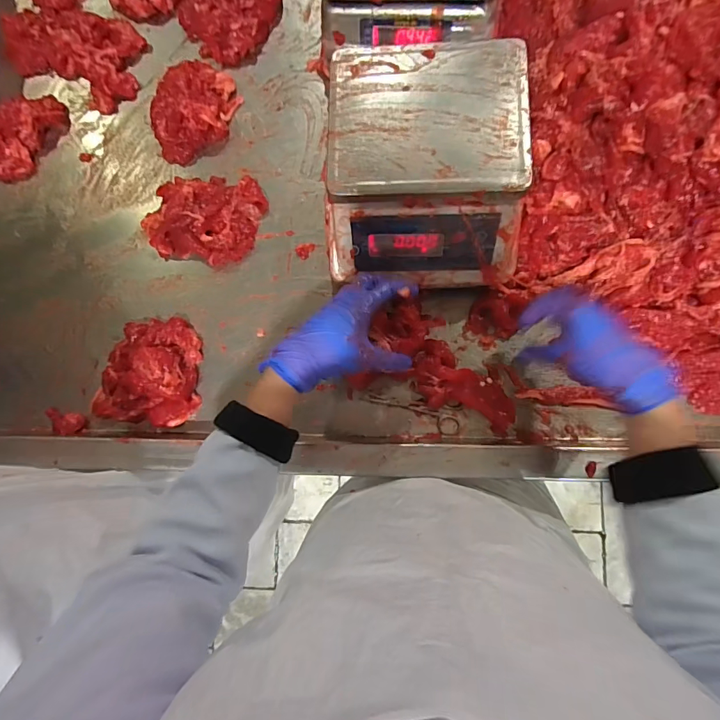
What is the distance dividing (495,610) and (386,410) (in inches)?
13.46

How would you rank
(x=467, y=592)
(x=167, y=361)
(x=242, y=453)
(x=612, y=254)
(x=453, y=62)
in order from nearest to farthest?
(x=467, y=592), (x=242, y=453), (x=453, y=62), (x=612, y=254), (x=167, y=361)

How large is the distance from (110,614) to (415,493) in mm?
272

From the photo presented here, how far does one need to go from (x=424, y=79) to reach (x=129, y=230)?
45.5cm

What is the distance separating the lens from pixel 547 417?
20.38 inches

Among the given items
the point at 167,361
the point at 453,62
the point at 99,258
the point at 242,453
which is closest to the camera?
the point at 242,453

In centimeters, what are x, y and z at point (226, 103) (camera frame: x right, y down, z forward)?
(-19.8, -37.9, 60.8)

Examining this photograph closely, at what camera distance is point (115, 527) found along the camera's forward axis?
1.552 ft

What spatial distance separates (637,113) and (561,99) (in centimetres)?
8.5

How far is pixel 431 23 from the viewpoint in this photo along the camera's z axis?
0.525 meters

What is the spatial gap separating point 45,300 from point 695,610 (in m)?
0.808

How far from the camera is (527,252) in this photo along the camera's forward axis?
0.523 metres

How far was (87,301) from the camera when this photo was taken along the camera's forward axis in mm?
597

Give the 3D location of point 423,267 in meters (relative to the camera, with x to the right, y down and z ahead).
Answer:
(0.077, -0.113, 0.504)

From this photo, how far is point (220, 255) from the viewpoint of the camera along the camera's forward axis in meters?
0.573

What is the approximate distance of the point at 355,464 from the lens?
49.6cm

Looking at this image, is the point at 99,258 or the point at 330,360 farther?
the point at 99,258

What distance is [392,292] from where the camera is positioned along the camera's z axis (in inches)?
17.09

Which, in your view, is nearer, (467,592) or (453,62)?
(467,592)

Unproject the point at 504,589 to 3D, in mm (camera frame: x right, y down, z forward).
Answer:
(79, 125, 228)

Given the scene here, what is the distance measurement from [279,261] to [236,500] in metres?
0.342

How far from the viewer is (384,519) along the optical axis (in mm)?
360

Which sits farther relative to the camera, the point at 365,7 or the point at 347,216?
the point at 365,7
